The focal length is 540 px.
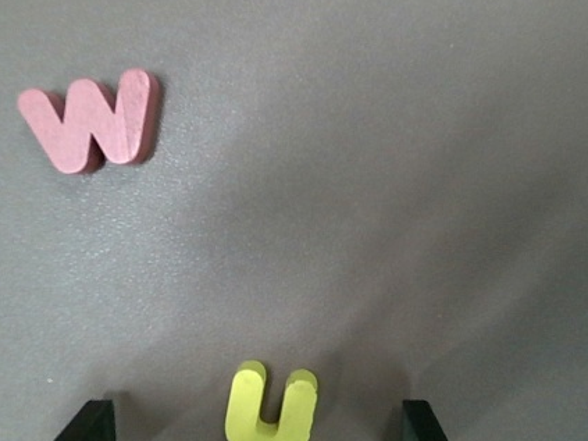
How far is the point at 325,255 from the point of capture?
14.7 centimetres

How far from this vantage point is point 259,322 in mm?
148

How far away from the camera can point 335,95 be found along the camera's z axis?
0.471 ft

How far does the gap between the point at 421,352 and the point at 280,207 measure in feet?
0.182

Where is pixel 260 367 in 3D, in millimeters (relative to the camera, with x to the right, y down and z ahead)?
(-9, 40, 146)

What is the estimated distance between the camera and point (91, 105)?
5.45 inches

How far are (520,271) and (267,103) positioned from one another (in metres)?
0.082

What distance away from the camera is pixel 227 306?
0.486 feet

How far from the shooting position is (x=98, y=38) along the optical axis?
0.472ft

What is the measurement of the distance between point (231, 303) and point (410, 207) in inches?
2.18

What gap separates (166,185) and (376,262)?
61 mm

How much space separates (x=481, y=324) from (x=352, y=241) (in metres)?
0.042

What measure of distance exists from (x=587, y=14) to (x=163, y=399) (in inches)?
6.09

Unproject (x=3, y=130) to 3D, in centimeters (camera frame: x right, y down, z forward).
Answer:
(-8.0, -2.5, 14.6)

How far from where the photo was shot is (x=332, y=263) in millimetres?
147

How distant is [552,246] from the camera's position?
14.5 cm

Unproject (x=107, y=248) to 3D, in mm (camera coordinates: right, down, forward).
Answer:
(-51, 8, 148)

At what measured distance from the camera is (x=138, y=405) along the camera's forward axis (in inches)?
5.93
